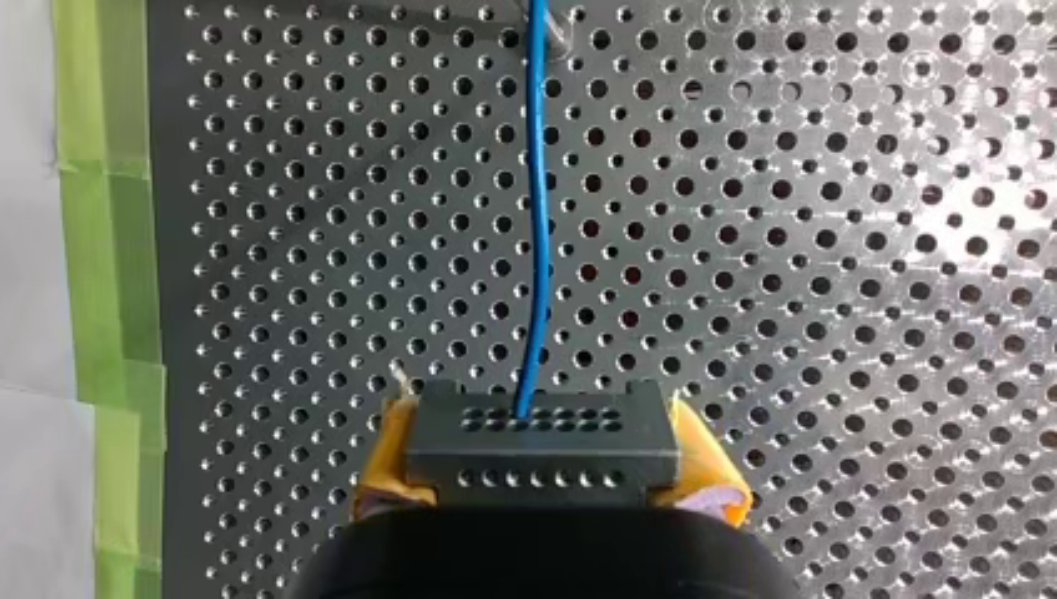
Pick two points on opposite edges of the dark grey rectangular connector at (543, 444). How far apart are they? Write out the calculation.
Actual size ≈ 4.0 cm
Edge pixels: (410, 444), (676, 444)
Size in the image = 676 − 410 = 266 px
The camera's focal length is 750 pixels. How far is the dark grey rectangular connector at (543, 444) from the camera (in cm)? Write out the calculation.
Distance from the camera = focal length × actual size / size in the image = 750 × 4.0 / 266 = 11.3 cm
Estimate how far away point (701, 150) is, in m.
0.323
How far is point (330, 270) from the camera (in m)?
0.360
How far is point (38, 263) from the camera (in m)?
0.384
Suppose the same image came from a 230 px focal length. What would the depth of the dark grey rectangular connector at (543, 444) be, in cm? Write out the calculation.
Distance from the camera = focal length × actual size / size in the image = 230 × 4.0 / 266 = 3.5 cm
